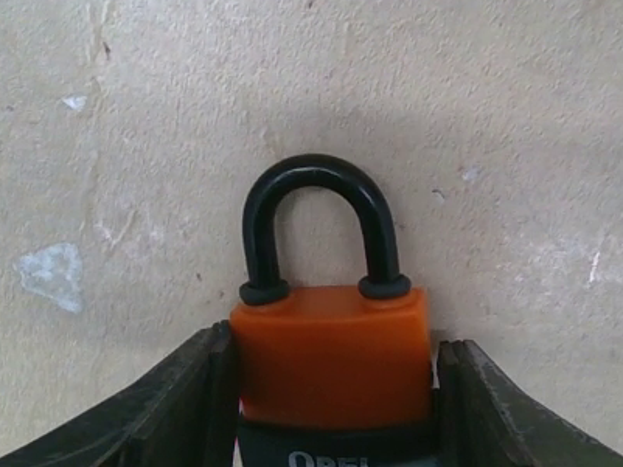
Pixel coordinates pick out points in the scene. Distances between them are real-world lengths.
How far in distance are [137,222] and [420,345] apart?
6.8cm

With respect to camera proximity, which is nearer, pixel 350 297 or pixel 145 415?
pixel 145 415

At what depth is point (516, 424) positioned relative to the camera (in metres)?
0.089

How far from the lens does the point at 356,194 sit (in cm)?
13.7

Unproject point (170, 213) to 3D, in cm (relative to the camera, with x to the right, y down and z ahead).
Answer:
(-3.1, -0.4, 15.1)

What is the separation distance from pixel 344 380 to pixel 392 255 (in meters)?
0.028

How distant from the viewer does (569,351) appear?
0.497 feet

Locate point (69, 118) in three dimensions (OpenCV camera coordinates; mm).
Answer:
(-51, -24, 146)

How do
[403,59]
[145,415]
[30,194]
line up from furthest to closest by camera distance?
[30,194], [403,59], [145,415]

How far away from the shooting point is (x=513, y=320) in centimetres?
15.0

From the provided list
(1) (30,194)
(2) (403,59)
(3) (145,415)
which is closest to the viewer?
(3) (145,415)

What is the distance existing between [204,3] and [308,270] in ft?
0.197

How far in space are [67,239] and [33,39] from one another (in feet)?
0.143

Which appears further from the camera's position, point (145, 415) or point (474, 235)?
point (474, 235)

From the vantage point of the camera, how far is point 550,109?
0.132 metres

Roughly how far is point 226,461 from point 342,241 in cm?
5.2

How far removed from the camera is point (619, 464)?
75 millimetres

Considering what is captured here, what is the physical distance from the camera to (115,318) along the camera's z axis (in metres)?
0.163

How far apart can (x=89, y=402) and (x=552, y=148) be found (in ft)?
0.418

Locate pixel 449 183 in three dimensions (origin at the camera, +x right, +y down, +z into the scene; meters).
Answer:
(0.030, -0.011, 0.140)

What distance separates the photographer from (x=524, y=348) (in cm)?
15.2

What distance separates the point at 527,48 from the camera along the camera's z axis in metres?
0.129

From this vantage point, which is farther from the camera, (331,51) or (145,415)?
(331,51)
